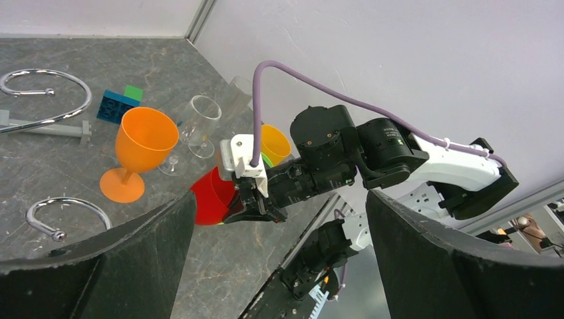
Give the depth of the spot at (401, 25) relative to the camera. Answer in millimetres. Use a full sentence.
The spot at (401, 25) sits 693 millimetres from the camera.
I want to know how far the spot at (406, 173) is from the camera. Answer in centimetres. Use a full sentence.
The spot at (406, 173) is at a depth of 34 centimetres.
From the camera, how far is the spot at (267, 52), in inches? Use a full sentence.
Measured from the camera, the spot at (267, 52) is 35 inches away.
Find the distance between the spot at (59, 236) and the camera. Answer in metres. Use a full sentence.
The range from the camera to the spot at (59, 236) is 0.42 metres.
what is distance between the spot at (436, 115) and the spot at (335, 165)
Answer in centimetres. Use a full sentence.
Between the spot at (436, 115) and the spot at (335, 165), the distance is 52 centimetres.
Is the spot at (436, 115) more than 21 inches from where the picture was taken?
Yes
